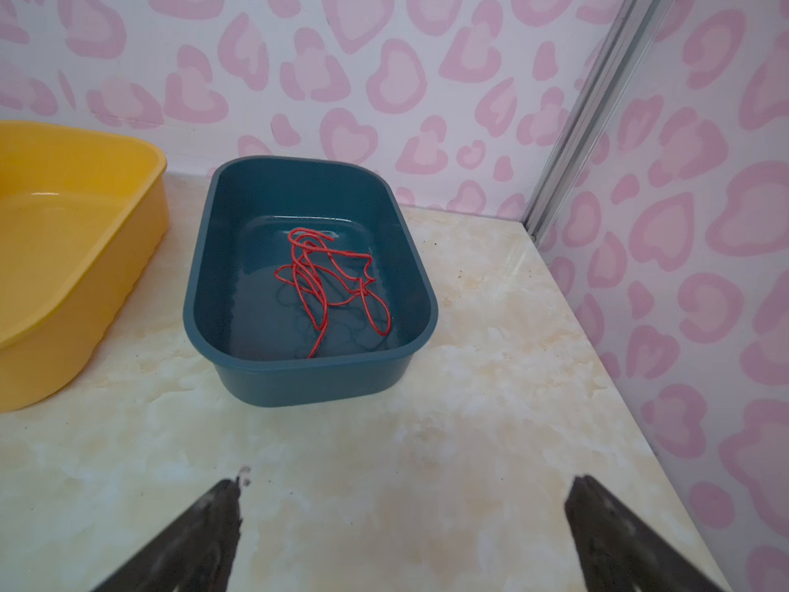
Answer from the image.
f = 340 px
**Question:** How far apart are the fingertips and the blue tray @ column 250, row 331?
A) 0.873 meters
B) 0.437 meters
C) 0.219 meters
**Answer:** C

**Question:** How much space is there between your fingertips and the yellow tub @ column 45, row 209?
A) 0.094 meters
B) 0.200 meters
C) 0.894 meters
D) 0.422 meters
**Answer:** D

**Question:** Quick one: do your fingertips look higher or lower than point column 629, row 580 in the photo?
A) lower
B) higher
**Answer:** B

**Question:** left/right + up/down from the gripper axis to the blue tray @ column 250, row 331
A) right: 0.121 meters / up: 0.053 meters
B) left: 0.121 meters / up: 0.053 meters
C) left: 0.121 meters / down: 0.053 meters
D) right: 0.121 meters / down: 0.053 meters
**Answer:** C

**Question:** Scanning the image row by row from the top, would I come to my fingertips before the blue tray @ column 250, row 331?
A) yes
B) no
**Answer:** B

